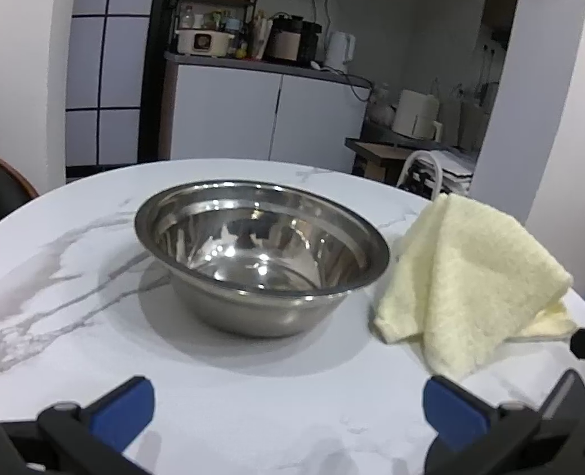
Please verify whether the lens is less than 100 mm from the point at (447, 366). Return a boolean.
False
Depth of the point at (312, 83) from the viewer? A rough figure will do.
198 cm
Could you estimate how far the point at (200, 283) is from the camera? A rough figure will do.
19 cm
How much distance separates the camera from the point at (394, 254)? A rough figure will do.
37 cm
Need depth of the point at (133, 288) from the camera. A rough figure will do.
25 cm
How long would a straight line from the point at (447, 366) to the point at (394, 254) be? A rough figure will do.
16 cm
